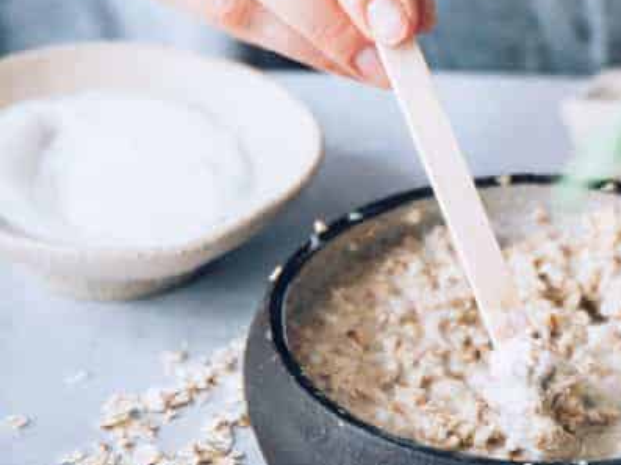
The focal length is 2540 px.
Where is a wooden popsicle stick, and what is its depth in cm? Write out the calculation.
Location: (454, 190)
Opposite edges: (396, 46), (512, 338)
Size in the image = sqrt((512 - 396)^2 + (338 - 46)^2) = 314 px
Physical size ≈ 7.9 cm
Depth = focal length * physical size / size in the image = 2540 * 7.9 / 314 = 63.9 cm
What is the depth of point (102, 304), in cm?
69.0
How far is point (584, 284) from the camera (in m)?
0.659
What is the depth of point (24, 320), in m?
0.681
